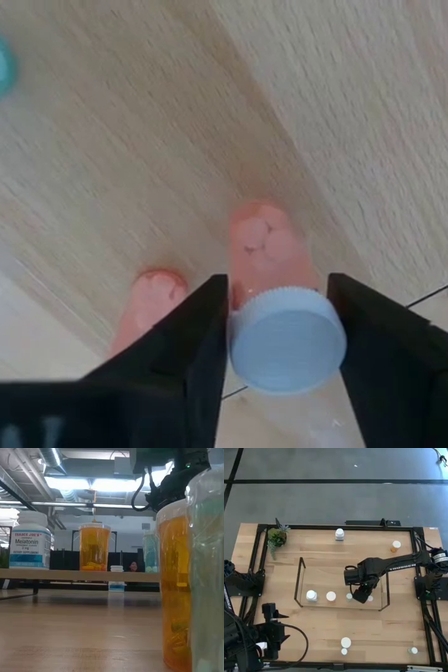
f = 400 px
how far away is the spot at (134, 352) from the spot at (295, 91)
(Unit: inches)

4 in

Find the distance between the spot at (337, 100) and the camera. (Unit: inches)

5 in

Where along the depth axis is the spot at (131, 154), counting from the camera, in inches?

5 in

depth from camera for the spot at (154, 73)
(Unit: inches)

5 in

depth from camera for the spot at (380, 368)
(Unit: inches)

3 in

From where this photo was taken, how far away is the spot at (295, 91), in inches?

5 in

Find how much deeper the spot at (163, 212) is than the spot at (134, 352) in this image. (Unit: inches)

3 in

